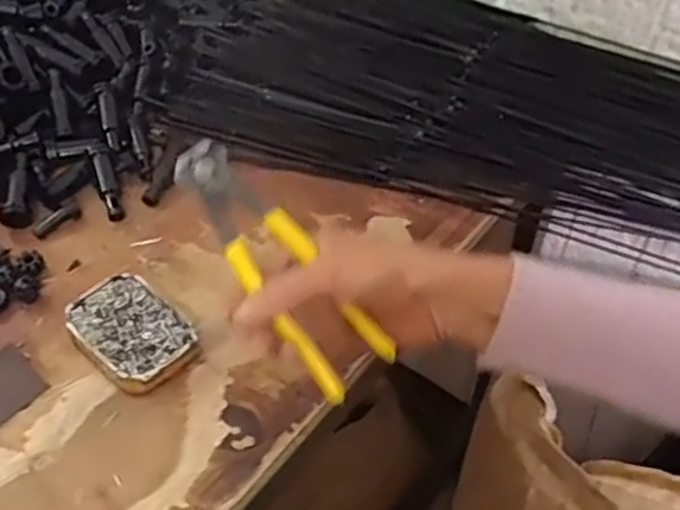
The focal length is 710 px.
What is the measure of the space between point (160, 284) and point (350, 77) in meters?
0.261

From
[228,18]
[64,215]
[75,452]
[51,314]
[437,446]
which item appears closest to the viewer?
[75,452]

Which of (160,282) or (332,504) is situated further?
(332,504)

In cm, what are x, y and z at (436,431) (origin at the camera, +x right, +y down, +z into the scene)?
(15.0, 27.6, 111.2)

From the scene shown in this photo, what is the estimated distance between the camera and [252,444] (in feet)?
1.448

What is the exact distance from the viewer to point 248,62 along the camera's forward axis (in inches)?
26.00

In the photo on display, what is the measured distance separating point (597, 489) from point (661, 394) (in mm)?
222

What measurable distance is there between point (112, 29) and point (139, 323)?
339 mm

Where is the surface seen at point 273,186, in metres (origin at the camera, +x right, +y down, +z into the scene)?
(-0.056, -0.057, 0.598)

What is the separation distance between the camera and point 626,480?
22.34 inches

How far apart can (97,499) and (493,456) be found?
494 mm

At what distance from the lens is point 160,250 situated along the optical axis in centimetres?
54.9

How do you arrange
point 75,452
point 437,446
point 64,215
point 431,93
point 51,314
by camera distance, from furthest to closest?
point 437,446 → point 431,93 → point 64,215 → point 51,314 → point 75,452

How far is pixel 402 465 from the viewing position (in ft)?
3.705

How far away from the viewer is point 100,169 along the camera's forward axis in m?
0.577

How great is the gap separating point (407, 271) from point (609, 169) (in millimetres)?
290

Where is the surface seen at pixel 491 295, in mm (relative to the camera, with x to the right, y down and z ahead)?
(81, 22, 380)

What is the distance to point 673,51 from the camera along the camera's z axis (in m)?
0.594

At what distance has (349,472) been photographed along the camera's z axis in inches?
45.00

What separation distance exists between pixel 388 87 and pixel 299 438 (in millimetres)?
337

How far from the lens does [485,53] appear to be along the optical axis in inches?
25.34

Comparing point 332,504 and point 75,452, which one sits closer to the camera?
point 75,452

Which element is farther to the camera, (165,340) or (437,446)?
(437,446)
